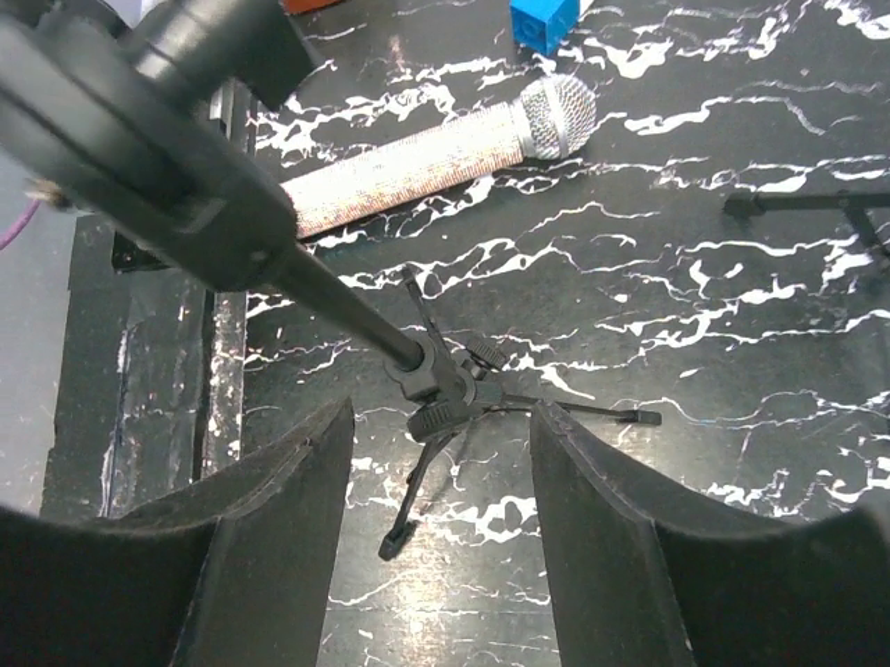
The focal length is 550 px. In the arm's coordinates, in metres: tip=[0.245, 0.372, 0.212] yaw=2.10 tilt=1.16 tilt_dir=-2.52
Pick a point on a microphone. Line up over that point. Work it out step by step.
Microphone: pixel (548, 121)
Going straight down, the gripper lands at: (504, 461)
Error right in the picture ≈ 0.037 m
Error up in the picture ≈ 0.196 m
Picture right, in the arm's axes = (cos(yaw), sin(yaw)) = (cos(2.10), sin(2.10)) = (-0.505, 0.863)
Picture up, in the arm's axes = (-sin(yaw), cos(yaw)) = (-0.863, -0.505)
Move = error right * picture right + error up * picture up = 0.037 * (-0.505, 0.863) + 0.196 * (-0.863, -0.505) = (-0.188, -0.067) m
Goal = tip + move = (0.245, 0.372) + (-0.188, -0.067) = (0.057, 0.305) m
Distance to move = sqrt((-0.188)^2 + (-0.067)^2) = 0.200 m
Already lined up (within 0.02 m)? 0.200 >= 0.02, so no
